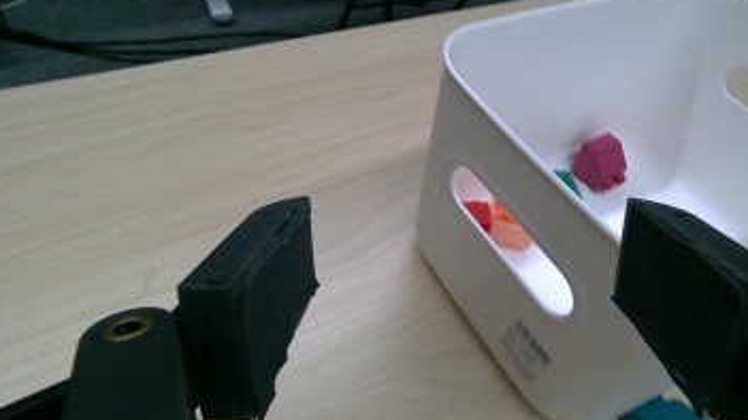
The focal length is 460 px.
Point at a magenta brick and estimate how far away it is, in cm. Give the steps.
Pixel: (599, 163)
Edges: (576, 176), (622, 153)
Span in the image = √((622 − 576)² + (176 − 153)²) = 51 px
Actual span ≈ 3.9 cm
Depth = focal length × actual span / span in the image = 460 × 3.9 / 51 = 35.2 cm
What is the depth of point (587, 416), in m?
0.23
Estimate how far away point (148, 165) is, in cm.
33.0
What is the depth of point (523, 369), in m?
0.24
